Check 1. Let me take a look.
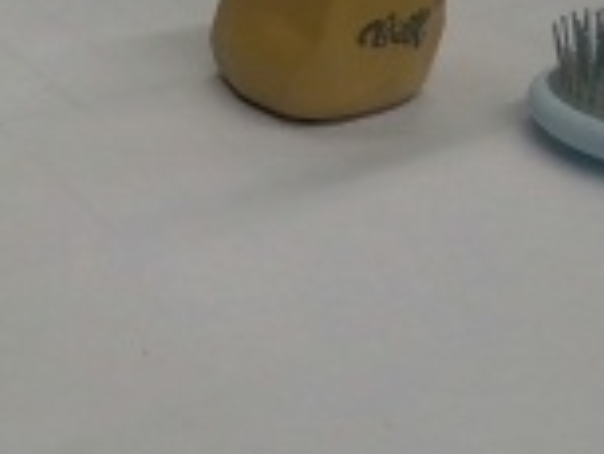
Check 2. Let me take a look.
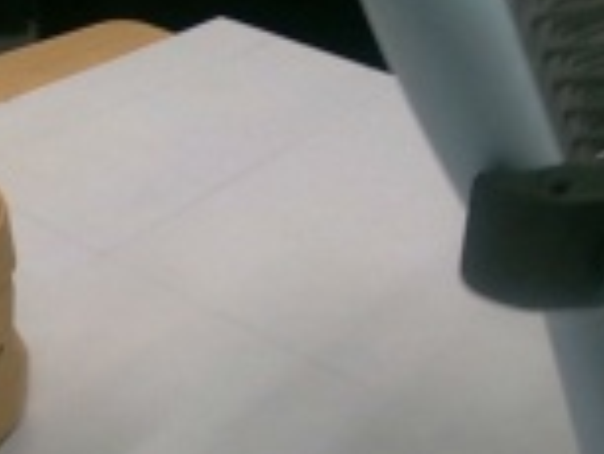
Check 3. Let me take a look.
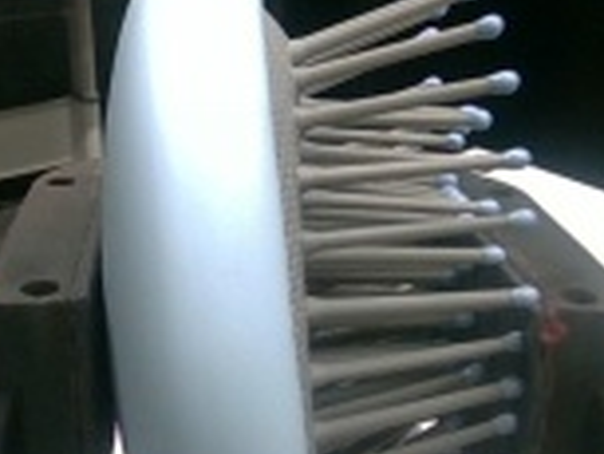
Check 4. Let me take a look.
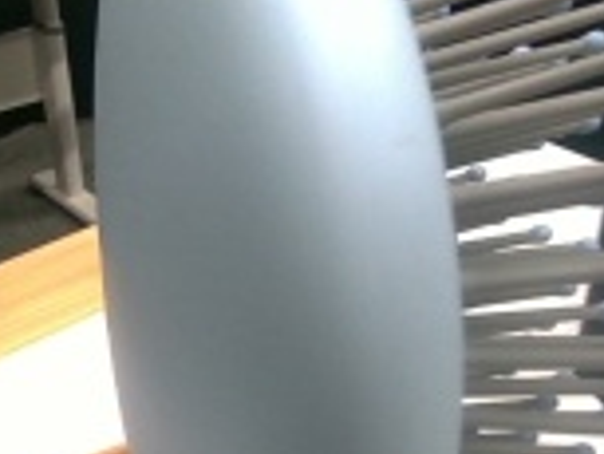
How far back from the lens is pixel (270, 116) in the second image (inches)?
19.7

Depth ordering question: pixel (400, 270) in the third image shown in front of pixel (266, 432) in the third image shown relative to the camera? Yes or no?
No

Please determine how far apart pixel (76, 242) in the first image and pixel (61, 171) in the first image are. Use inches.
1.5

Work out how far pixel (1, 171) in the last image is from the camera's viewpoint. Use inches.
77.7

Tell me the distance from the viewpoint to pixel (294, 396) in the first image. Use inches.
7.5

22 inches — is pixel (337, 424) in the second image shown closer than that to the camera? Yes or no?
Yes

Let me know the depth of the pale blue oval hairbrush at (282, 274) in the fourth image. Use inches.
2.8

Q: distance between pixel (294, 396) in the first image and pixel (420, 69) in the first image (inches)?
6.5

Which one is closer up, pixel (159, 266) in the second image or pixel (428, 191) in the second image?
pixel (159, 266) in the second image

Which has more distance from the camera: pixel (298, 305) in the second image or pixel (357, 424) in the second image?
pixel (298, 305) in the second image

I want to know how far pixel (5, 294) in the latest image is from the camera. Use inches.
16.2

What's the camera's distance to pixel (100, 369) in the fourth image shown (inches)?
13.7

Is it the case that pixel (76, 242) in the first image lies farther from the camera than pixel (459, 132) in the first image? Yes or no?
No

